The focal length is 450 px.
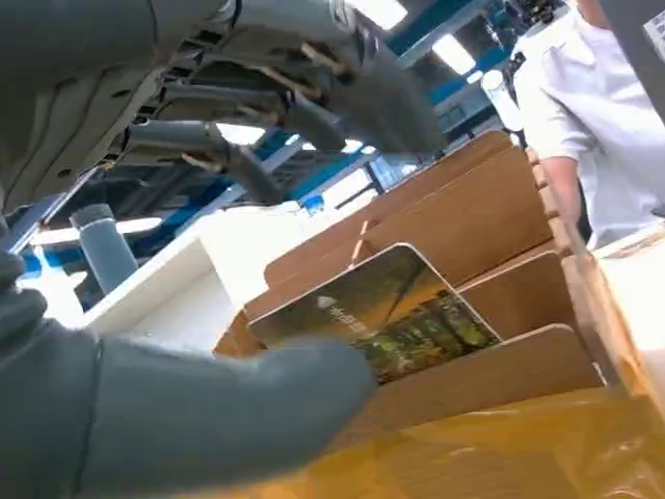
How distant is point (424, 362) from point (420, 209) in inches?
5.86

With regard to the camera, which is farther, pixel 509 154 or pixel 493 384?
pixel 509 154

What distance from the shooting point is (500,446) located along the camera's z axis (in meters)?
0.125

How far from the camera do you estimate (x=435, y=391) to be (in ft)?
0.434

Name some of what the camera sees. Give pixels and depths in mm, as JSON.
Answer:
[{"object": "card", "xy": [372, 313], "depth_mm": 121}]

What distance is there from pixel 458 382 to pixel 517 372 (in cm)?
1.7

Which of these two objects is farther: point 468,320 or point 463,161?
point 463,161

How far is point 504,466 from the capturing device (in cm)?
12.6

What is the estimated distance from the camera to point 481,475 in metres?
0.130

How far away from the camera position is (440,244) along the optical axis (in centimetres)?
26.6

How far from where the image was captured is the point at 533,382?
120 millimetres

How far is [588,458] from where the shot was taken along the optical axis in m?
0.114

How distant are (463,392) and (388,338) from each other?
0.028 metres

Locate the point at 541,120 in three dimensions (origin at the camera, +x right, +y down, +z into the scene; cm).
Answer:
(42.3, -26.1, 90.1)

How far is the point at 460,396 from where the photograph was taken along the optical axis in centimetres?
13.0

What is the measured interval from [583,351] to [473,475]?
50mm

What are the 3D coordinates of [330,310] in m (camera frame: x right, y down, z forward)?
(0.000, 0.017, 0.122)

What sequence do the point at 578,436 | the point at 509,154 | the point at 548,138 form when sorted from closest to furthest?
the point at 578,436, the point at 509,154, the point at 548,138
